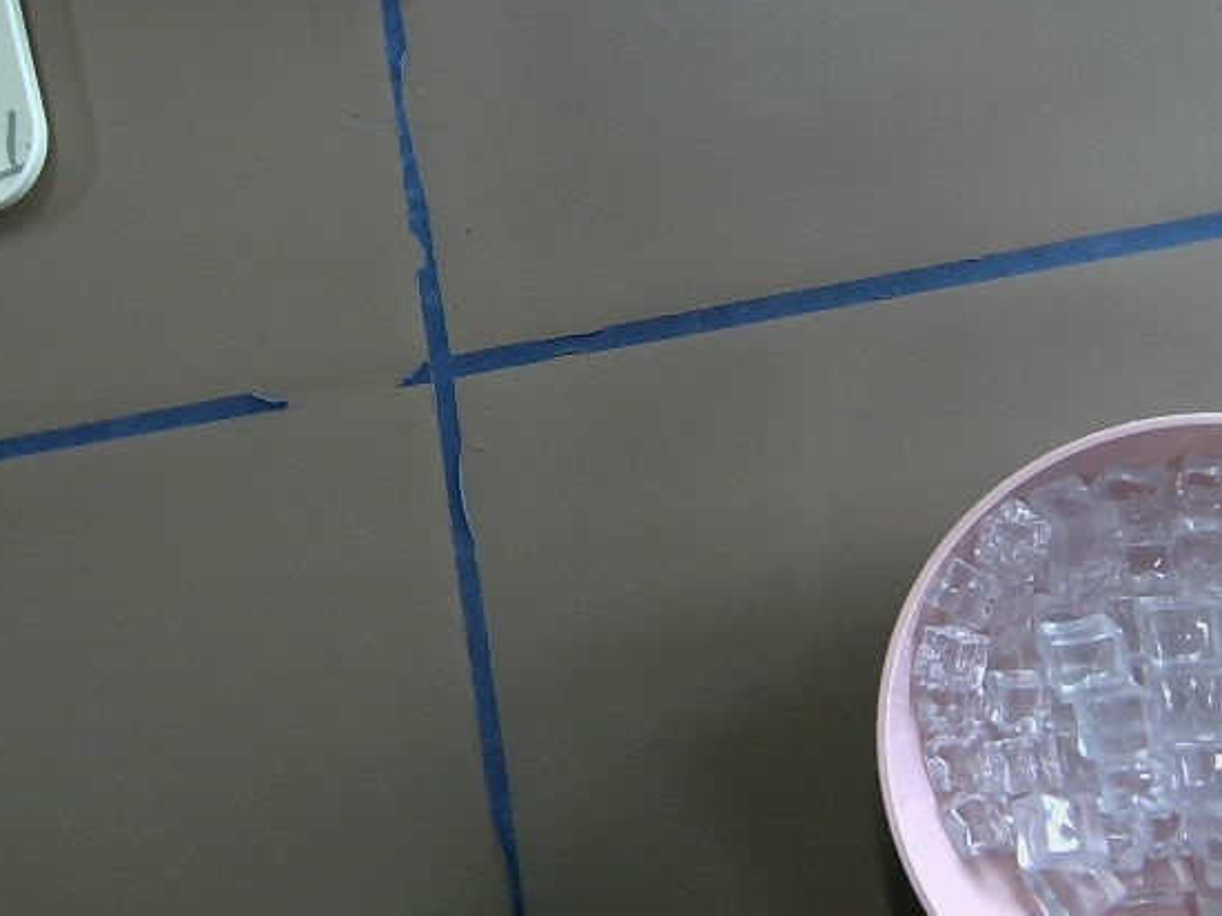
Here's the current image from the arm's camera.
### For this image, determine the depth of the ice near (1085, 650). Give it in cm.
35.2 centimeters.

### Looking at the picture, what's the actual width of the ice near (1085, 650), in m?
0.027 meters.

